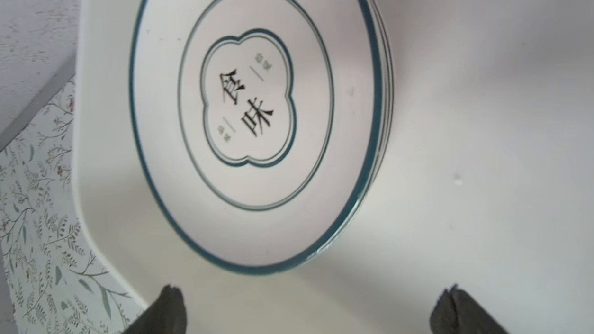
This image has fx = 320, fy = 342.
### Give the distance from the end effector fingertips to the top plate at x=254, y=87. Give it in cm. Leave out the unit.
11.6

